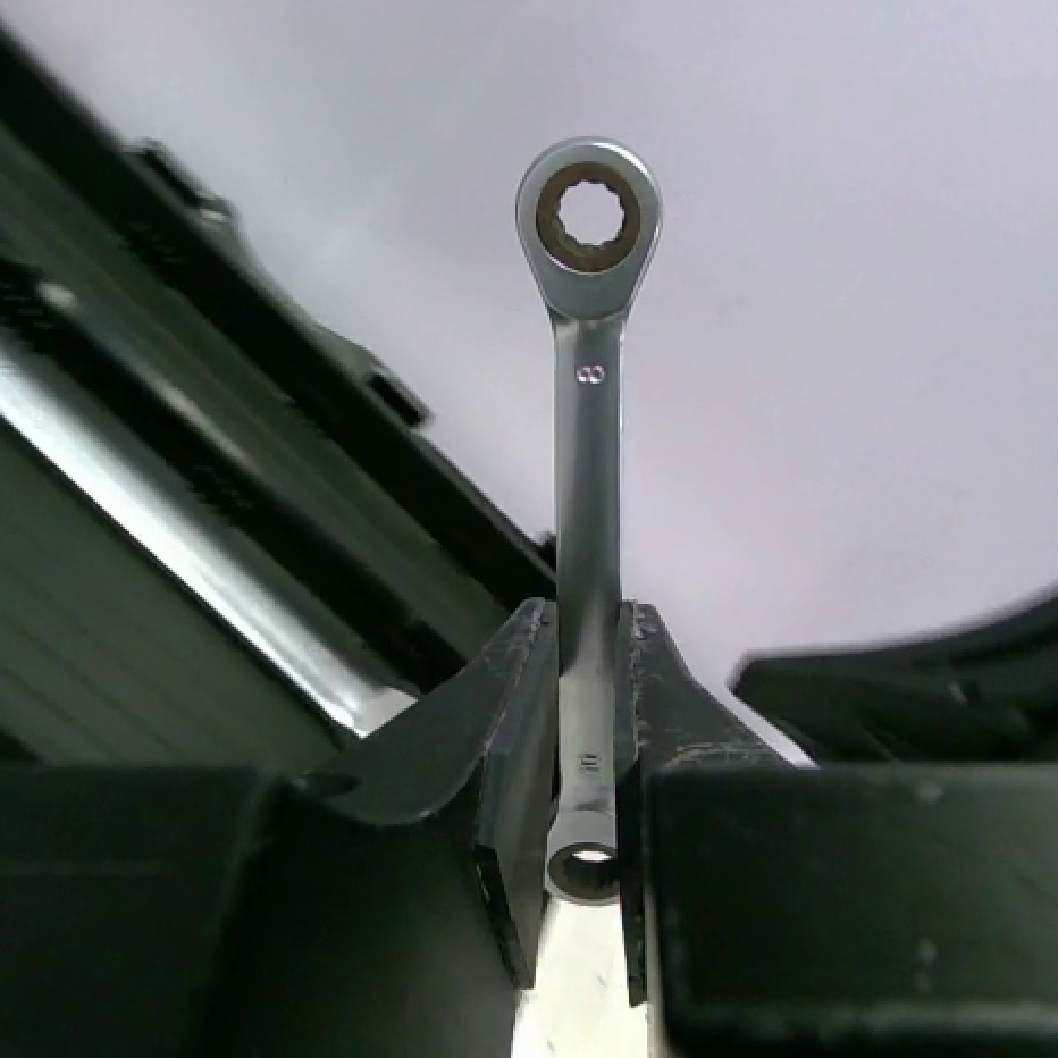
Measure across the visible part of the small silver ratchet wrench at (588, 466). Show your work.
Real span ≈ 11.4 cm
Edges: (588, 139), (588, 902)
Span in the image = 902 − 139 = 763 px
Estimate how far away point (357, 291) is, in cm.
56.6
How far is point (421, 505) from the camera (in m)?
0.31
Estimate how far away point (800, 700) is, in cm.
28.8
